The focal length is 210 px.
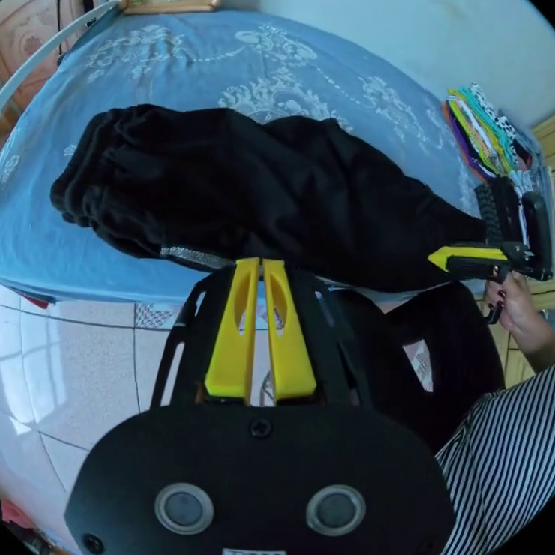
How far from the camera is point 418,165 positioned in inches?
24.03

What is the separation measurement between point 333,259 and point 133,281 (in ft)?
1.192

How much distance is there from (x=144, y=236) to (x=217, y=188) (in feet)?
0.446

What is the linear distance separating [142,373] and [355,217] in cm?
119.2

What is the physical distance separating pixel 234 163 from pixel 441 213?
64.7cm

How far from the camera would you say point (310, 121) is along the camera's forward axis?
0.417m

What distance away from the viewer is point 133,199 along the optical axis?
229 millimetres

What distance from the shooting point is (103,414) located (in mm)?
777

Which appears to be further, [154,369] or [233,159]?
[154,369]

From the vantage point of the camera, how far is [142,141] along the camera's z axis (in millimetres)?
262

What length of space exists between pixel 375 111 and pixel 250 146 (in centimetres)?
60.0

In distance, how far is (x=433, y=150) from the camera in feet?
2.260

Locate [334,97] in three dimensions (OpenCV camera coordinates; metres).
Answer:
(0.199, -0.576, 0.522)

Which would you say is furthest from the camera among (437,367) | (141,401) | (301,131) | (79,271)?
(141,401)

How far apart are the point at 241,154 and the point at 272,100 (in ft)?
0.904

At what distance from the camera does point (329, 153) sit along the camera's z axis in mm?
413

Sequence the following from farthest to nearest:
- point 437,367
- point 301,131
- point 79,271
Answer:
point 437,367, point 301,131, point 79,271

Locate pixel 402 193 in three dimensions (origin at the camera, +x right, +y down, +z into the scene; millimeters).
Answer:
(335, -218, 480)

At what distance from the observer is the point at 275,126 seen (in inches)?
15.28

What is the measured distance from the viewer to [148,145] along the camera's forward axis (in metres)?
0.267

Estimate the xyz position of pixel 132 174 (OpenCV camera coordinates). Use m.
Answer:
(-0.212, -0.151, 0.242)

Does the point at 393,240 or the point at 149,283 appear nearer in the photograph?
the point at 149,283

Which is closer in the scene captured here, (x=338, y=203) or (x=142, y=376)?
(x=338, y=203)
